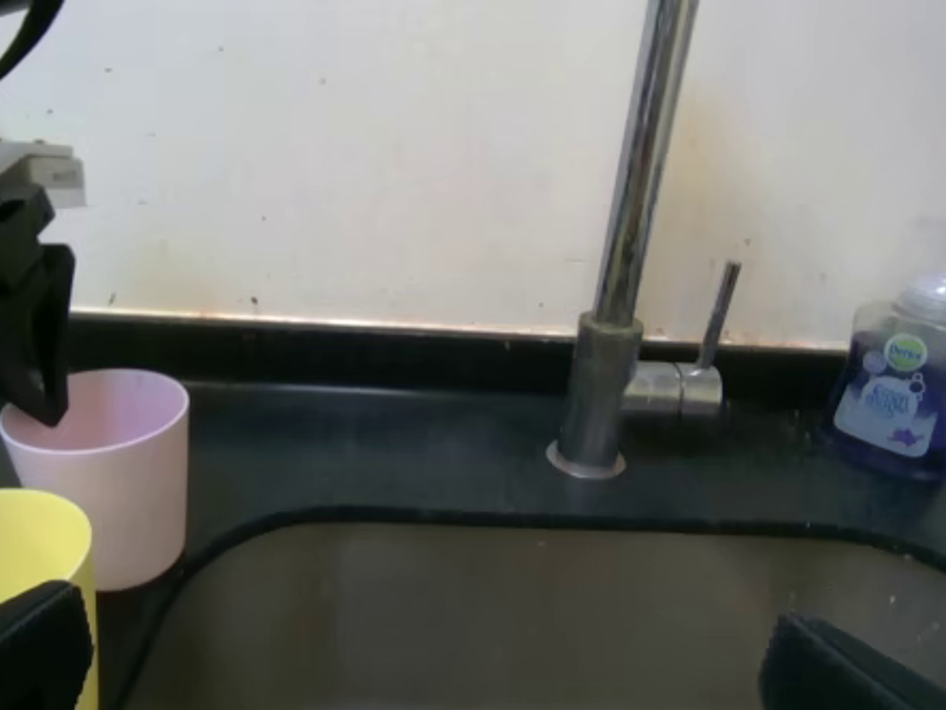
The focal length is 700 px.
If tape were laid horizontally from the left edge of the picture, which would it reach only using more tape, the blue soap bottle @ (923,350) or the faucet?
The blue soap bottle.
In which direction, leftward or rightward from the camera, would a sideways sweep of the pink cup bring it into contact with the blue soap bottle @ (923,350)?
Rightward.
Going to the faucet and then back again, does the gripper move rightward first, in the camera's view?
Yes.
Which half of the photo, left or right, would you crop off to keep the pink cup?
Right.
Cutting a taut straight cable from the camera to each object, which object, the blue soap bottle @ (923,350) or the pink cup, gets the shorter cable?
The pink cup.
